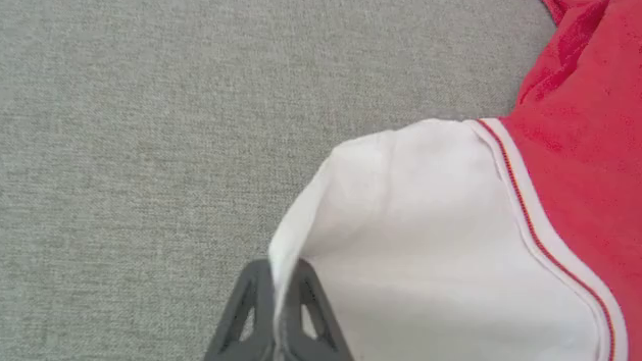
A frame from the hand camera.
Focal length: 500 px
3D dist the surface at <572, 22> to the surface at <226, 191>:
8 inches
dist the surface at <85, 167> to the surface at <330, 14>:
6 inches
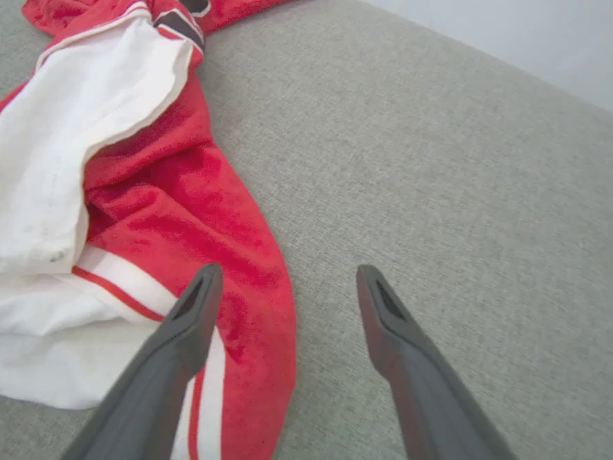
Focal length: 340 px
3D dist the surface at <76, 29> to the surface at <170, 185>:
5 inches
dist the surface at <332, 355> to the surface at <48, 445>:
5 inches
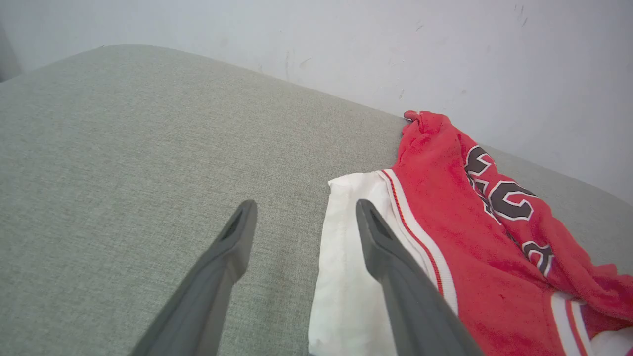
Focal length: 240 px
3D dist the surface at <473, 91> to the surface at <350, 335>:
23 inches
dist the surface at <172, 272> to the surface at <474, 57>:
24 inches
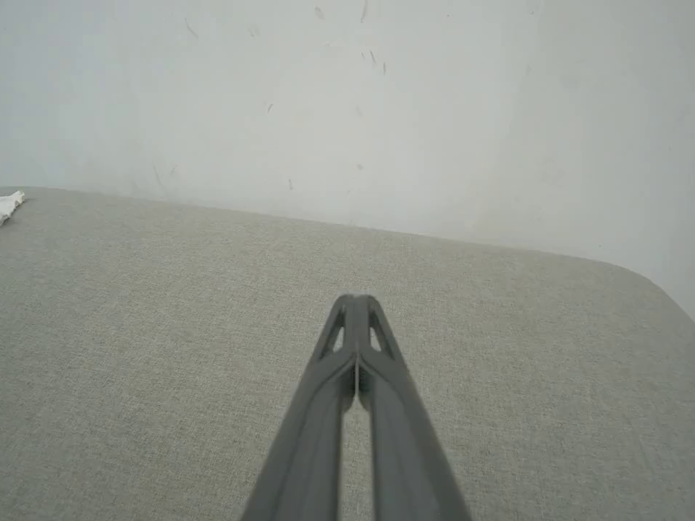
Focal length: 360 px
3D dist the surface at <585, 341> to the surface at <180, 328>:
14 inches
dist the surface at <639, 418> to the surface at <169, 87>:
30 inches
